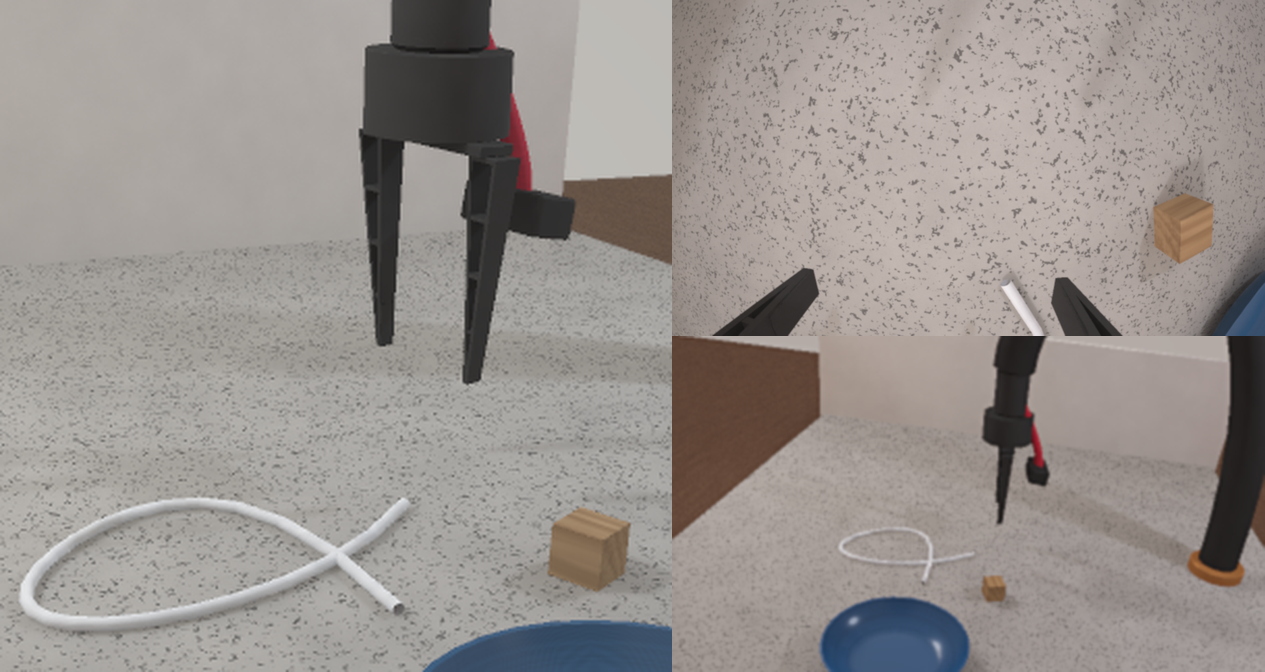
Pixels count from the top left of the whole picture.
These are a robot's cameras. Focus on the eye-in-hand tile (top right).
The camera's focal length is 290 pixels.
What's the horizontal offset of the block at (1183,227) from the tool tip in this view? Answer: 12.7cm right
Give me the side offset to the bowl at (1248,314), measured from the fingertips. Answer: 30.6cm right
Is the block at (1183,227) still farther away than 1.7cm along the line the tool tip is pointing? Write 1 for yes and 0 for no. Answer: 1
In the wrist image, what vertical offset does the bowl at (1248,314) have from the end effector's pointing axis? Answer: 13.1cm down
